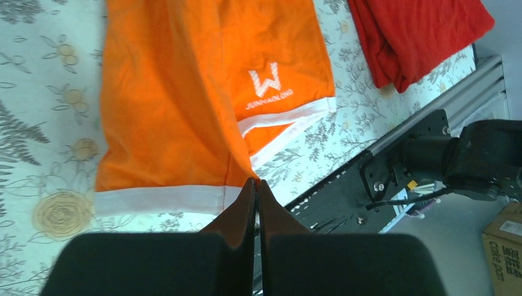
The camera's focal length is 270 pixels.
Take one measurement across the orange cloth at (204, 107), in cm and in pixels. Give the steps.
True size ~ 24.6 cm
Edge pixels: (101, 107), (334, 107)
Apparent size = 334 - 101 = 233 px
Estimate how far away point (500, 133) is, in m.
0.28
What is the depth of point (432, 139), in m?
0.36
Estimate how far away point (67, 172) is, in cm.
21.8
